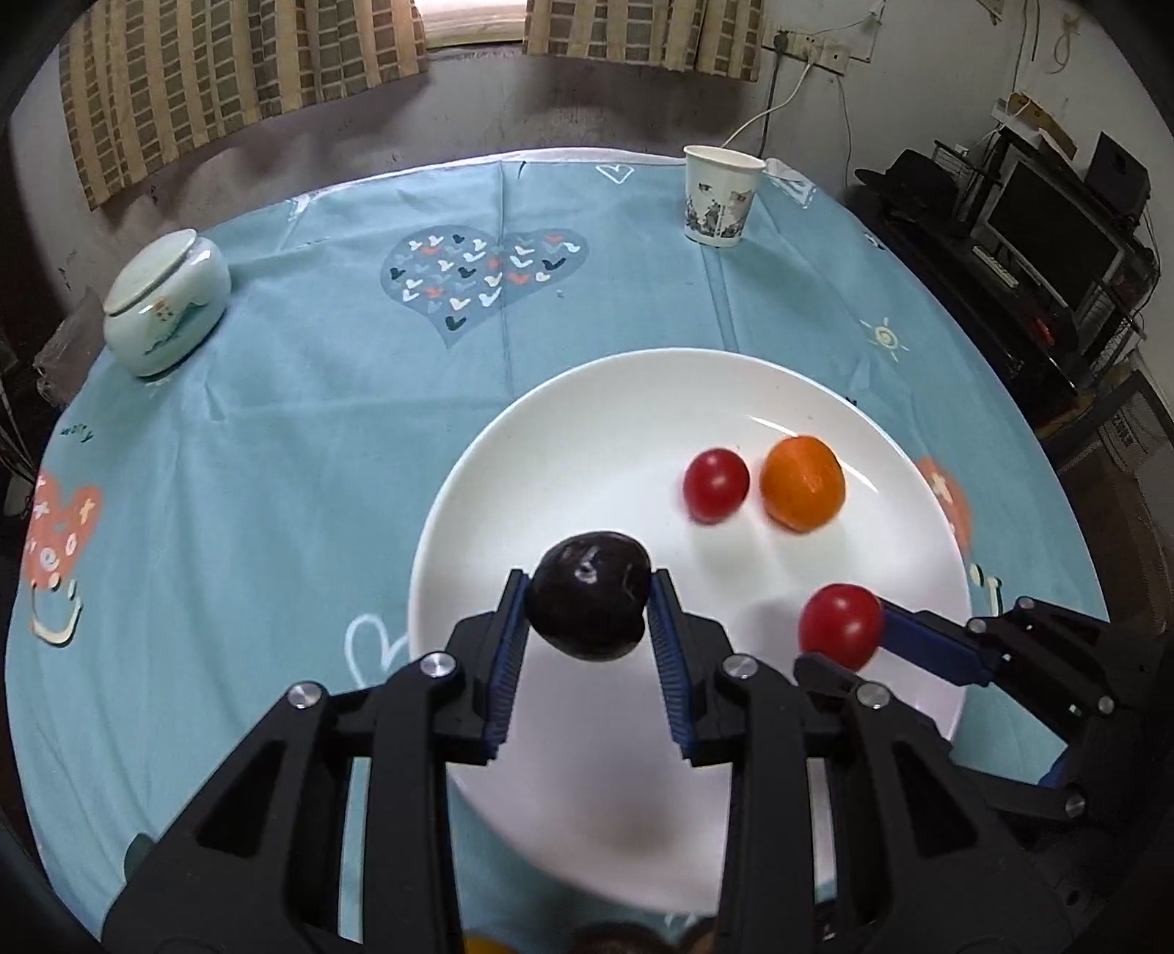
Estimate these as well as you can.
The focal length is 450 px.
The estimated width of the dark plum is 1.2 inches.
The distance between the camera and the dark plum comes out to 4.2 inches.
